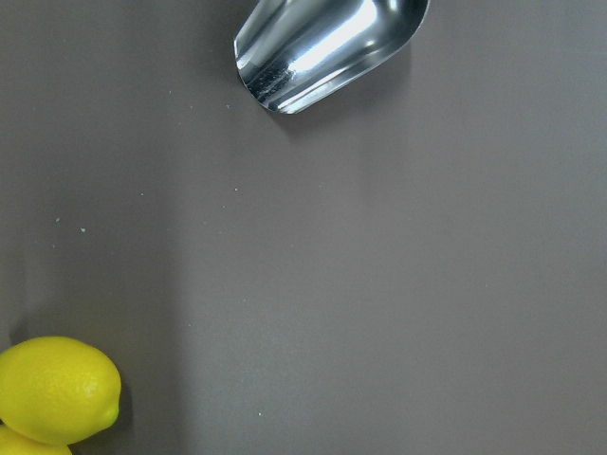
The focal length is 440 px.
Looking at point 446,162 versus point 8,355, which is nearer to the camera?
point 8,355

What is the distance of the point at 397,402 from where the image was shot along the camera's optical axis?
359 mm

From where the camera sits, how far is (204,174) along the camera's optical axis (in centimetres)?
33.4

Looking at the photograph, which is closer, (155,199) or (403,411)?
(155,199)

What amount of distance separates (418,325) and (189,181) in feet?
0.70

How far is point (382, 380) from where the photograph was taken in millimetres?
356

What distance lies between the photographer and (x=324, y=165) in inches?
13.39

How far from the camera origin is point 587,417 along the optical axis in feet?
1.22

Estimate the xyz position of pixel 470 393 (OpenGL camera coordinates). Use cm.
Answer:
(13.8, -13.9, -36.3)

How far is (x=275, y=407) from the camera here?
1.151ft

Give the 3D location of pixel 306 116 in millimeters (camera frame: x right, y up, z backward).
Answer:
(2, 84, -336)

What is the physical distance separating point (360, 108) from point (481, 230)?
0.14m

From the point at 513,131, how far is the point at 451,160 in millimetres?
55

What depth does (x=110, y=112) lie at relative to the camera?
1.068ft

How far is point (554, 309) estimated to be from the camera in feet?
1.19

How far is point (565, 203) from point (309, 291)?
22.1 centimetres

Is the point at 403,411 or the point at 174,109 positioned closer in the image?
the point at 174,109

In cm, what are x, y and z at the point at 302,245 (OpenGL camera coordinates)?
(-0.2, -1.6, -34.3)

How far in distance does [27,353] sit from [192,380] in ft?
0.38

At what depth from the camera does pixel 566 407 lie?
37.0 cm

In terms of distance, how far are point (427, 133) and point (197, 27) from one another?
192mm
